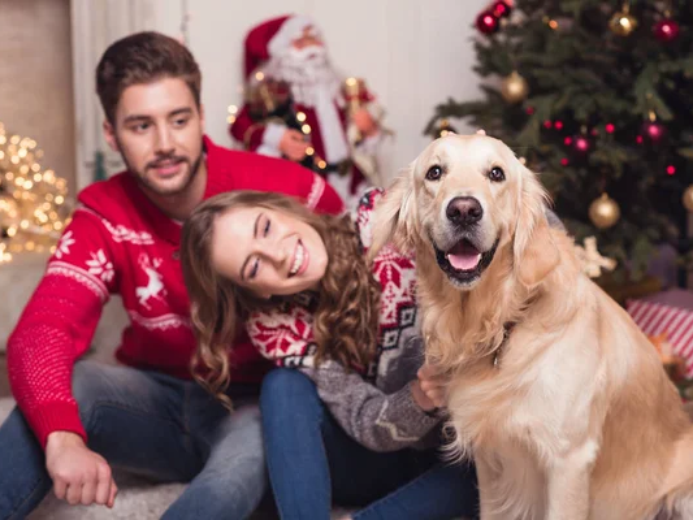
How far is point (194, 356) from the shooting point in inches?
68.8

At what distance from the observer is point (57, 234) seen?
3.46 metres

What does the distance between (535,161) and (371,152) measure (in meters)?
0.90

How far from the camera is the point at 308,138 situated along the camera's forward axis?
3.27m

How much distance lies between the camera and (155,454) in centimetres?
182

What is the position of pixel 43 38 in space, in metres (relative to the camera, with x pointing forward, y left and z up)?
(3.79, 1.31, 0.96)

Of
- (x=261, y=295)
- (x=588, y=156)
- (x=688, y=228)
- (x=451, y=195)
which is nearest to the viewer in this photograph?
(x=451, y=195)

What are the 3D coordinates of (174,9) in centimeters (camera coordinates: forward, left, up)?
(359, 70, 102)

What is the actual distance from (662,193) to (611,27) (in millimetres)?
658

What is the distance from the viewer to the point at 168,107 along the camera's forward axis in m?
1.84

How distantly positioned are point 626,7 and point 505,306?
1.52 m

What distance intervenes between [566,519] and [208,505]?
0.59 meters

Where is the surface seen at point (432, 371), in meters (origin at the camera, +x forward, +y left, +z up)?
(1.45, -0.14, -0.18)

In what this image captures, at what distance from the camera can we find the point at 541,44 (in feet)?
9.26

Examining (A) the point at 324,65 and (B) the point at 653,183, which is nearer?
(B) the point at 653,183

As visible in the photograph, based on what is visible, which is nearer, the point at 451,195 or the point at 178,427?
the point at 451,195

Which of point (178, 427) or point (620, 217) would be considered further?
point (620, 217)

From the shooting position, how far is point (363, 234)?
1.76 m

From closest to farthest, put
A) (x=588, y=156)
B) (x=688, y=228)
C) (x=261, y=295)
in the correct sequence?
(x=261, y=295), (x=588, y=156), (x=688, y=228)

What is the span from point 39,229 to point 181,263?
1.94 meters

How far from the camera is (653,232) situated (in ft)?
8.74

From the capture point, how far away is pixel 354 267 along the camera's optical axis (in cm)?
169

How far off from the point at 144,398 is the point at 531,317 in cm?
87
